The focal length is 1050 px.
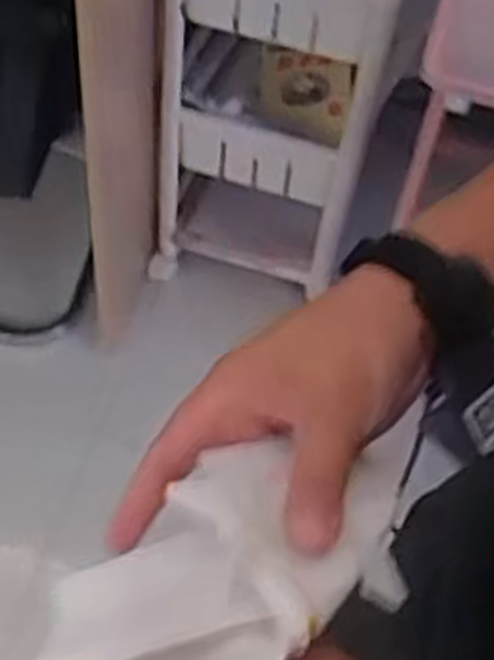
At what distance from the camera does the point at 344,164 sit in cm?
138.2

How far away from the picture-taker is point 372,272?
481mm

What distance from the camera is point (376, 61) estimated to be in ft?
4.098

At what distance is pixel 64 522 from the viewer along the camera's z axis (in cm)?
180.1

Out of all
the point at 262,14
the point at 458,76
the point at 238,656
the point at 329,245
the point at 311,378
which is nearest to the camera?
the point at 238,656

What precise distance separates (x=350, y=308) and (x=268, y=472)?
80 mm

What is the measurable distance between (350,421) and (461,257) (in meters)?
0.096

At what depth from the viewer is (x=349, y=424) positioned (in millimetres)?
454

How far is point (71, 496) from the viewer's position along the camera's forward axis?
1.791m

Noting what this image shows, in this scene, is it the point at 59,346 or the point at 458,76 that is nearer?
the point at 458,76

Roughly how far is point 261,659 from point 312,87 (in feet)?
3.887

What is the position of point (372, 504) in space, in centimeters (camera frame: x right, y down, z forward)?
(5.1, 7.0, 44.3)

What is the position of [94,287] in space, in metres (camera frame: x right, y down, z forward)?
(-0.247, -0.070, 1.702)

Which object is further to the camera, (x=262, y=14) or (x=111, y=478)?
(x=111, y=478)

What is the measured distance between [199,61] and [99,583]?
1062 mm

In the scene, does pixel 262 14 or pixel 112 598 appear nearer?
pixel 112 598

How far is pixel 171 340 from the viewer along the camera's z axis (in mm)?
1757

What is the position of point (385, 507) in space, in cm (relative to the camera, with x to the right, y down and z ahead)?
(5.7, 7.2, 44.6)

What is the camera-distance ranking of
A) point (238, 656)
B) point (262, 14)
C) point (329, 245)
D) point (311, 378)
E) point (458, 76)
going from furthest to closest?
point (329, 245) > point (262, 14) > point (458, 76) > point (311, 378) > point (238, 656)

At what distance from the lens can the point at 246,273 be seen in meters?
1.704

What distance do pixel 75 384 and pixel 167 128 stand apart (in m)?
0.469

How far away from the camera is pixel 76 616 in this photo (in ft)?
1.494

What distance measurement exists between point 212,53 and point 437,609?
99.4 centimetres
